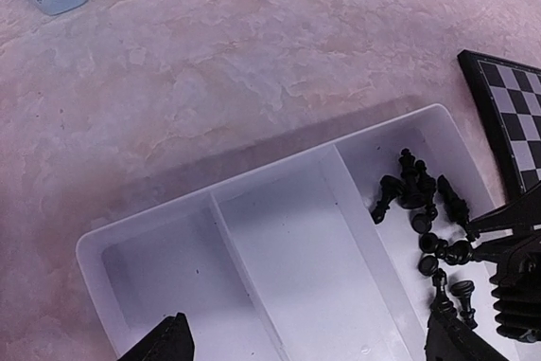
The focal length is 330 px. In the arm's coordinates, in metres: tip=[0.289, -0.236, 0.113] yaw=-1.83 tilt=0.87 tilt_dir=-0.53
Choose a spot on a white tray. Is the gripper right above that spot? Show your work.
White tray: pixel (304, 298)
Where the gripper would land: (255, 315)
Gap right in the picture ≈ 0.030 m
Gap up in the picture ≈ 0.010 m
Picture right, in the arm's axes = (cos(yaw), sin(yaw)) = (cos(-1.83), sin(-1.83)) = (-0.256, -0.967)
Picture up, in the arm's axes = (-sin(yaw), cos(yaw)) = (0.967, -0.256)
Move = gap right × picture right + gap up × picture up = 0.030 × (-0.256, -0.967) + 0.010 × (0.967, -0.256) = (0.002, -0.032) m
Goal = tip + move = (0.289, -0.236) + (0.002, -0.032) = (0.291, -0.268) m
Distance to move = √(0.002² + (-0.032)²) = 0.032 m
Lined up (within 0.02 m)? 0.032 ≥ 0.02, so no
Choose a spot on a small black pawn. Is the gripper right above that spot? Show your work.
Small black pawn: pixel (463, 289)
Where the gripper would land: (255, 315)
Gap right in the picture ≈ 0.151 m
Gap up in the picture ≈ 0.008 m
Picture right, in the arm's axes = (cos(yaw), sin(yaw)) = (cos(-1.83), sin(-1.83)) = (-0.256, -0.967)
Picture up, in the arm's axes = (-sin(yaw), cos(yaw)) = (0.967, -0.256)
Move = gap right × picture right + gap up × picture up = 0.151 × (-0.256, -0.967) + 0.008 × (0.967, -0.256) = (-0.031, -0.148) m
Goal = tip + move = (0.289, -0.236) + (-0.031, -0.148) = (0.258, -0.384) m
Distance to move = √((-0.031)² + (-0.148)²) = 0.151 m
Lined up (within 0.02 m)? 0.151 ≥ 0.02, so no
